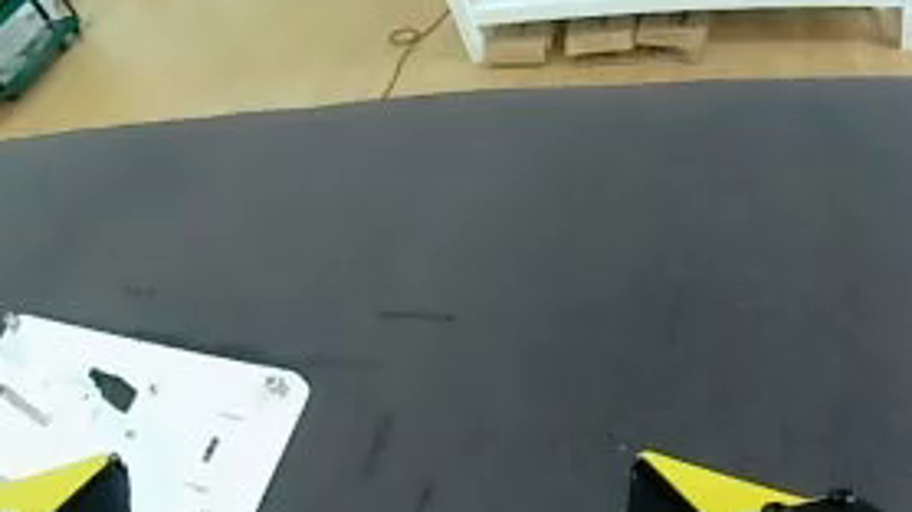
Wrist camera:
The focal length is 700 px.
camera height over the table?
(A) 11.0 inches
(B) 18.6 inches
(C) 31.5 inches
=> (A) 11.0 inches
